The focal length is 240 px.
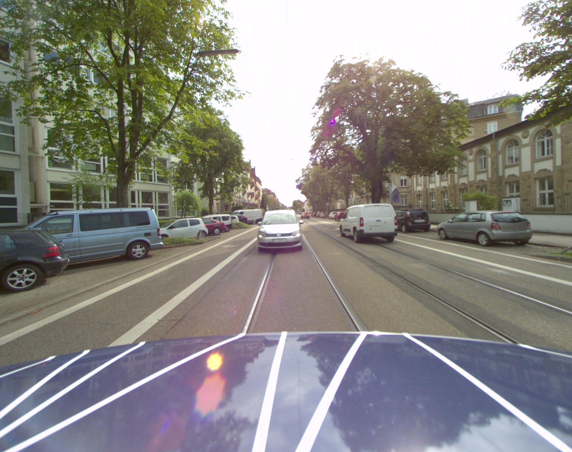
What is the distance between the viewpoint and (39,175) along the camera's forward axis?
51.7 ft

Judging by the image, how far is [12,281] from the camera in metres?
5.24

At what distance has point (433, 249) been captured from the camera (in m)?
9.87

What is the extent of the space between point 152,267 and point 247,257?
3208 mm

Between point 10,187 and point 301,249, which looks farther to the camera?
point 10,187

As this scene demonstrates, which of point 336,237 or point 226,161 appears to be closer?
point 336,237

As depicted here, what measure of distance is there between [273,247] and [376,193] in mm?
17674

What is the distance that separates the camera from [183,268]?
25.8 ft

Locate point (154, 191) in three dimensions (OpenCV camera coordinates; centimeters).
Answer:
(-1380, -367, 2458)

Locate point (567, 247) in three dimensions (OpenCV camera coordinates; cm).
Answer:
(1062, 78, 902)

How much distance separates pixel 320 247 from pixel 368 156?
14.4 m

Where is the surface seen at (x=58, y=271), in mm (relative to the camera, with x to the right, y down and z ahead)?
(-5565, 1102, 5802)

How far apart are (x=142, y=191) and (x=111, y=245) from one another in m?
17.9

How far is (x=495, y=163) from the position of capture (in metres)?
21.1

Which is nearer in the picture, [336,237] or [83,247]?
[83,247]

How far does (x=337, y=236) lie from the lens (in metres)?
15.5

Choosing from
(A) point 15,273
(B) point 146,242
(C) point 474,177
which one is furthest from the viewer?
(C) point 474,177

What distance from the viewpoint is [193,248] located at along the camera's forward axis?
39.3ft

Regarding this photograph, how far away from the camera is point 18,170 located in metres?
12.1

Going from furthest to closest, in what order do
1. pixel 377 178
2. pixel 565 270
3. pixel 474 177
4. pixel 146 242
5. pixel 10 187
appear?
pixel 474 177 > pixel 377 178 > pixel 10 187 > pixel 146 242 > pixel 565 270

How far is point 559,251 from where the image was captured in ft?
28.5

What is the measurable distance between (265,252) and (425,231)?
12153 millimetres

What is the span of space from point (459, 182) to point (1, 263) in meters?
33.2
